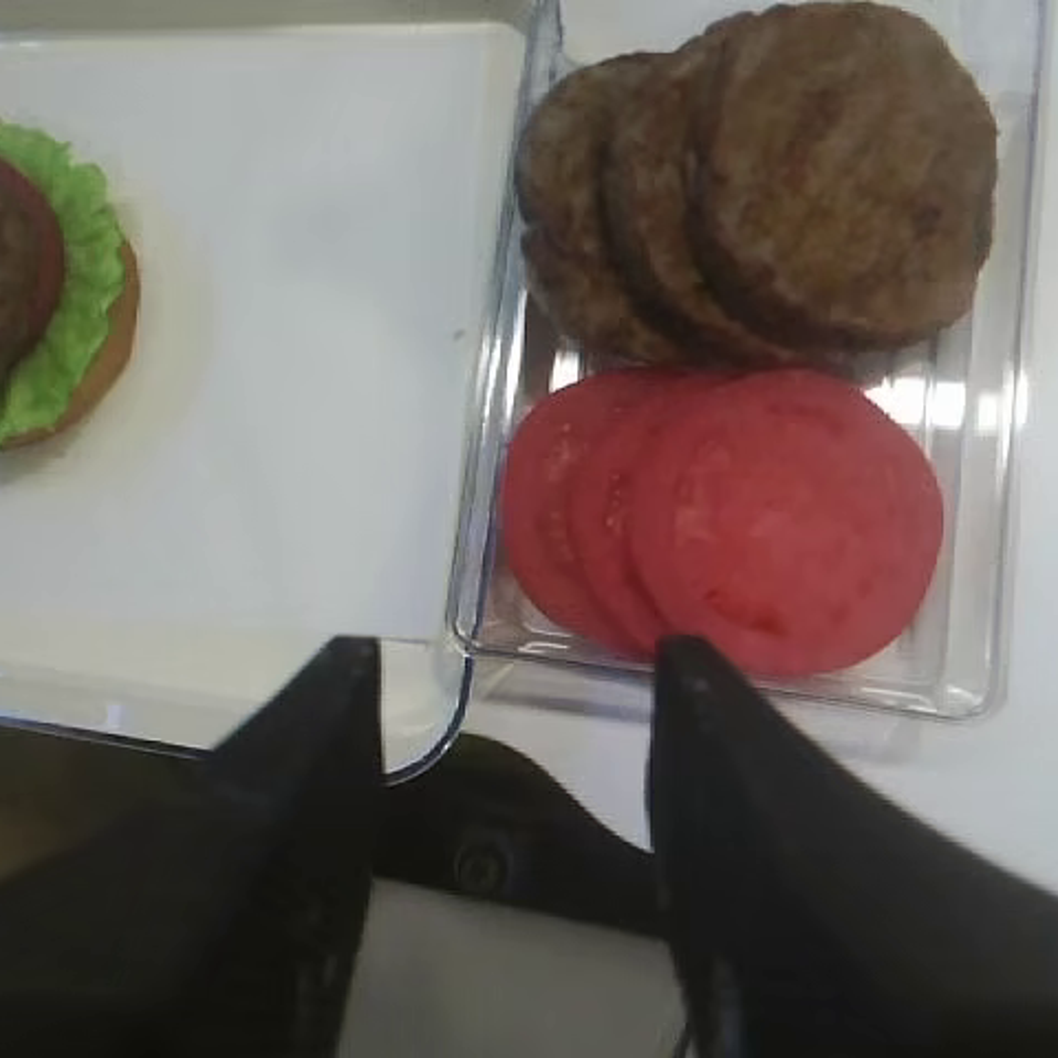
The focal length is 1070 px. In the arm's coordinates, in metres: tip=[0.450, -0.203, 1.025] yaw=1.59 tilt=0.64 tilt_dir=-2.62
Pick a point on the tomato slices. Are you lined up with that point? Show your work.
Tomato slices: pixel (724, 519)
Going straight down, the gripper lands at: (745, 728)
Error right in the image ≈ 0.001 m
Error up in the image ≈ 0.055 m
Image right, in the arm's axes = (cos(yaw), sin(yaw)) = (cos(1.59), sin(1.59)) = (-0.019, 1.000)
Image up, in the arm's axes = (-sin(yaw), cos(yaw)) = (-1.000, -0.019)
Move = error right × image right + error up × image up = 0.001 × (-0.019, 1.000) + 0.055 × (-1.000, -0.019) = (-0.055, 0.000) m
Goal = tip + move = (0.450, -0.203) + (-0.055, 0.000) = (0.395, -0.203) m
Length of the move = √((-0.055)² + 0.000²) = 0.055 m
Lined up (within 0.02 m)? 0.055 ≥ 0.02, so no
